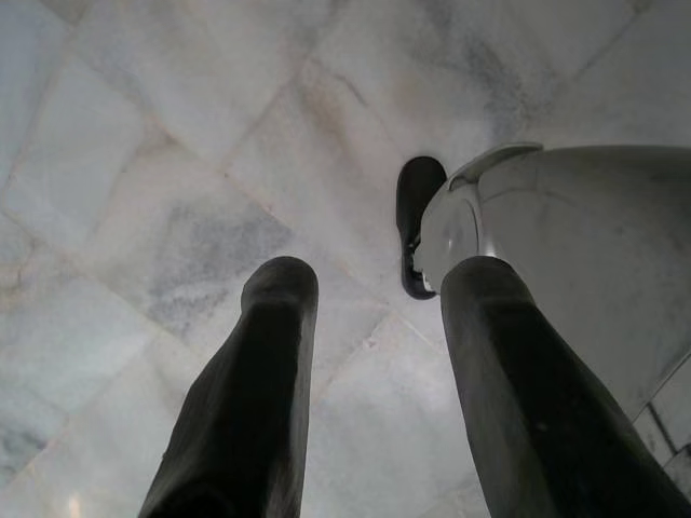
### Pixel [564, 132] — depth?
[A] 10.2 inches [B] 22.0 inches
B

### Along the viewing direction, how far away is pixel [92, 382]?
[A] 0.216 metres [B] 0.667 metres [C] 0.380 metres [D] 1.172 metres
B

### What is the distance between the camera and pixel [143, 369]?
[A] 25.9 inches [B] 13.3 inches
A

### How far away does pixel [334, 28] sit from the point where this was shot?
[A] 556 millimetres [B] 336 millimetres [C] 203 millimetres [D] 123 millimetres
A

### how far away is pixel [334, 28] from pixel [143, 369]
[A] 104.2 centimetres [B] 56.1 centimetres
B

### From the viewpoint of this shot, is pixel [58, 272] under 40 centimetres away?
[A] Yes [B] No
B

